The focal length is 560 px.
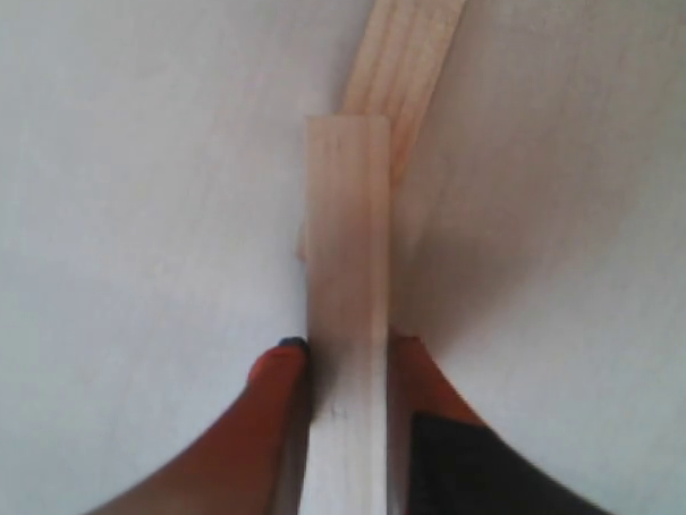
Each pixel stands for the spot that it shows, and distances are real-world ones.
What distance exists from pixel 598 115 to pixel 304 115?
6.1cm

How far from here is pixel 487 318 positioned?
124 mm

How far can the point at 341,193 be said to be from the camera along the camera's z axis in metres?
0.11

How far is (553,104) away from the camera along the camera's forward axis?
0.11 meters

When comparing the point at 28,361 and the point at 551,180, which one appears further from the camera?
the point at 28,361

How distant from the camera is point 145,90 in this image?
0.13 metres

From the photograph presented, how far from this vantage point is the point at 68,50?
0.13 metres

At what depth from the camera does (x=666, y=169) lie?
0.11 m

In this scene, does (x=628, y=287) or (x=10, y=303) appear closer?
(x=628, y=287)

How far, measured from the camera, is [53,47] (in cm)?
13.1

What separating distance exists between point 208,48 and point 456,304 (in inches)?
3.16

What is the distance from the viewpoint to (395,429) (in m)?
0.08

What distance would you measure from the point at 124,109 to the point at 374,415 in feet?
0.30

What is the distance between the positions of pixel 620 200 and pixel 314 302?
0.213 ft

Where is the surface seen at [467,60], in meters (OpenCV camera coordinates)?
(0.026, -0.041, 0.114)

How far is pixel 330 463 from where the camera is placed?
0.378 ft

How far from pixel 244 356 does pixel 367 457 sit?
4.1 cm

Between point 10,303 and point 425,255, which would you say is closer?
point 425,255

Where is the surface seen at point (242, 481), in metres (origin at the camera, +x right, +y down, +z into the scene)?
(-0.012, 0.027, 0.068)

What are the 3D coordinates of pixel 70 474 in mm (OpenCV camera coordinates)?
(-72, 57, 152)

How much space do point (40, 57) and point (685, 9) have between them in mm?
141
